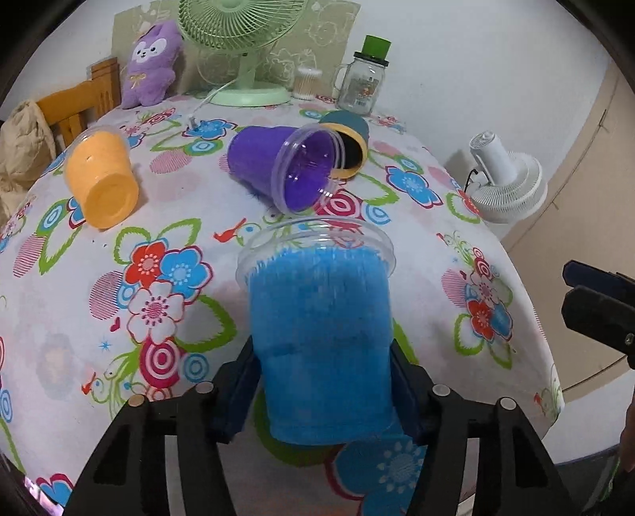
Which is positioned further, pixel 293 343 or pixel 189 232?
pixel 189 232

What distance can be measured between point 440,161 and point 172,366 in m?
0.870

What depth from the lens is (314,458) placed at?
3.93 inches

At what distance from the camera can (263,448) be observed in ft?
0.321

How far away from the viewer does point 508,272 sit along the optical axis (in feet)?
0.764

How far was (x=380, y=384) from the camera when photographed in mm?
86

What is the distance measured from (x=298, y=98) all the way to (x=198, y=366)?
0.538 m

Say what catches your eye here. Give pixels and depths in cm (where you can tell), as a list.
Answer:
- purple cup (286, 169): 14.4 cm
- orange cup (101, 178)
- flowered tablecloth (166, 222): 16.4 cm
- blue cup (319, 337): 8.5 cm

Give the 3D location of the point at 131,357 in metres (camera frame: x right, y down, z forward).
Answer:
(-0.109, 0.046, 0.104)

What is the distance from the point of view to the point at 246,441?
0.098 metres

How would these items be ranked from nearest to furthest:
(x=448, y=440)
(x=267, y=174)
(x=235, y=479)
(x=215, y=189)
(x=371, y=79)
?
(x=448, y=440), (x=235, y=479), (x=267, y=174), (x=215, y=189), (x=371, y=79)

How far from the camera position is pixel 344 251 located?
0.093 metres

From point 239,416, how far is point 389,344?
6.6cm

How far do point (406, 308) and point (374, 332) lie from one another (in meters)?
0.088

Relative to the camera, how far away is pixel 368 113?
0.425 m

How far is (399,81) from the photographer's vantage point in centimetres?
46.0

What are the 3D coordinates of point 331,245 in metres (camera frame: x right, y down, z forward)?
(0.004, -0.012, 0.093)

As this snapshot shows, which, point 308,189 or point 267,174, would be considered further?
point 308,189
